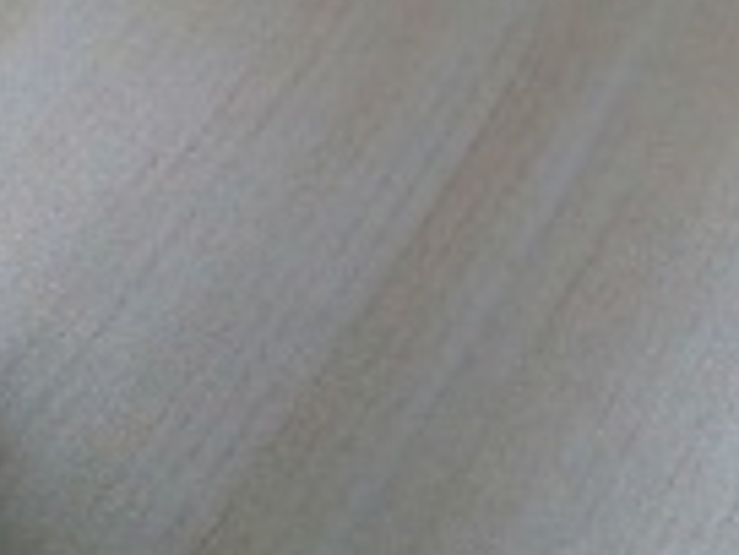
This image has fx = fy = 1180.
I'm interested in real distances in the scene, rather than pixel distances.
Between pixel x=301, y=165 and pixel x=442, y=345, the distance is 2.2 cm.
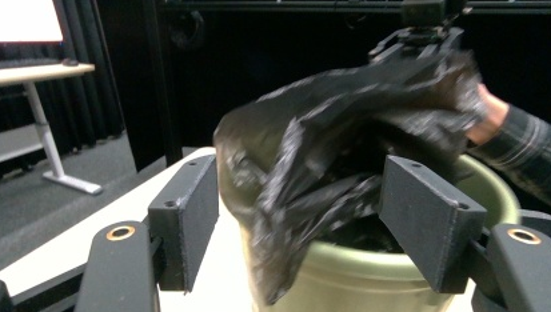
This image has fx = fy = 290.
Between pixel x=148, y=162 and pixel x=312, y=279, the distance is 172.6 cm.
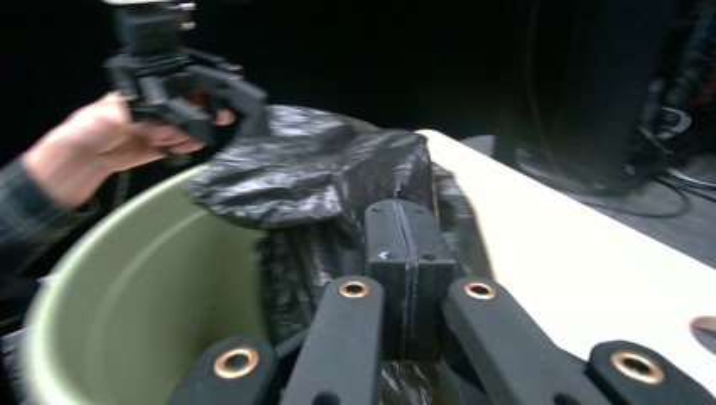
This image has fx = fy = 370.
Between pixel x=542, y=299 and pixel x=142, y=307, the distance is 35.9 cm.
